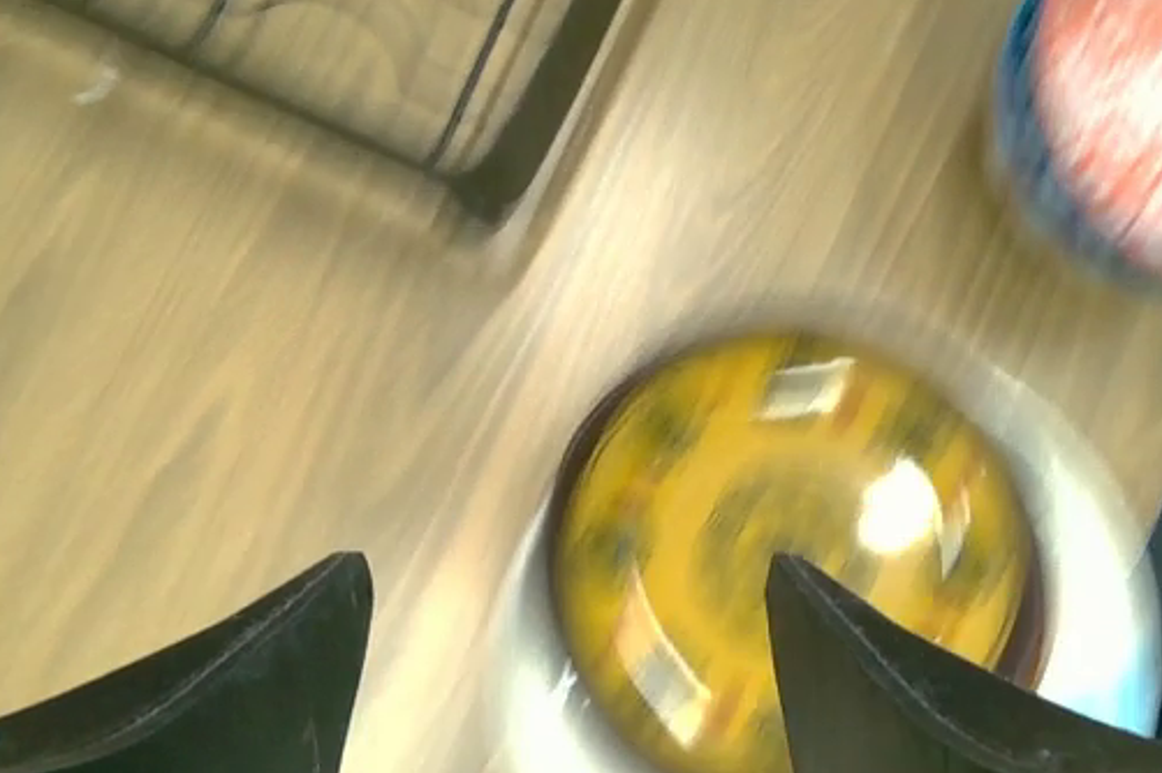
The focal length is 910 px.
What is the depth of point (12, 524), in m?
0.302
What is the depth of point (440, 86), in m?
0.317
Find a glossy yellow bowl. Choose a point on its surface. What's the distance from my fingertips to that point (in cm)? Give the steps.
Where the fingertips would meet: pixel (566, 574), depth ≈ 14.9 cm
Glossy yellow bowl: pixel (762, 447), depth ≈ 28.3 cm
Ahead = object depth − fingertip depth = 28.3 − 14.9 = 13.4 cm
Right of the fingertips ≈ 5.5 cm
Down from the fingertips ≈ -2.3 cm
Distance = √(ahead² + right² + down²) = √(13.4² + 5.5² + (-2.3)²) = 14.7 cm
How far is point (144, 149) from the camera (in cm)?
31.3
